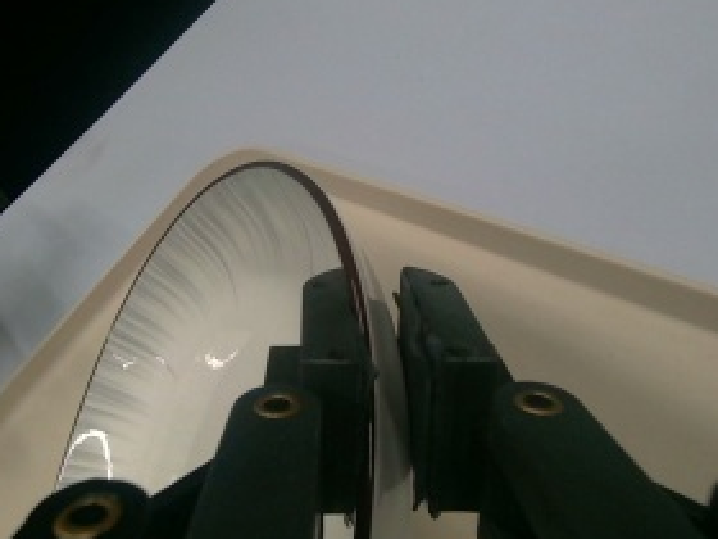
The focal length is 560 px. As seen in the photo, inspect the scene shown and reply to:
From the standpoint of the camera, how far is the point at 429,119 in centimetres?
27.8

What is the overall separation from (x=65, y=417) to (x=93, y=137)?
0.25 meters

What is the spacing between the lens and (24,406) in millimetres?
271

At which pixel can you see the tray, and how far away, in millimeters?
(683, 358), 166 millimeters

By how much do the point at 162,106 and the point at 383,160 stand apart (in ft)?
0.71

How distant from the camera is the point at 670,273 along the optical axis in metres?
0.17

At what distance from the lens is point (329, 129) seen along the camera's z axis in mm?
306

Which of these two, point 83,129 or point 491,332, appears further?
point 83,129

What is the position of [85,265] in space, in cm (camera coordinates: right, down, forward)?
(-16.5, -0.2, 32.6)

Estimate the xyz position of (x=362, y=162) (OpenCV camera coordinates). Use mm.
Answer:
(1, -53, 278)

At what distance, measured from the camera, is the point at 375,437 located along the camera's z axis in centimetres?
7.6

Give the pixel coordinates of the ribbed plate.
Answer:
(208, 345)

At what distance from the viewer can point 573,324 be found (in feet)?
0.61

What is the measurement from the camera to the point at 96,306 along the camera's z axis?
287 millimetres

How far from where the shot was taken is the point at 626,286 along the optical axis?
0.18m

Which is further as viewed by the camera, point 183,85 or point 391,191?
point 183,85

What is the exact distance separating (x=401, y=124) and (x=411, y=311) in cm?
20.6

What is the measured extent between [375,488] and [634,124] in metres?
0.21

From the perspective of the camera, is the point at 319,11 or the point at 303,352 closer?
the point at 303,352
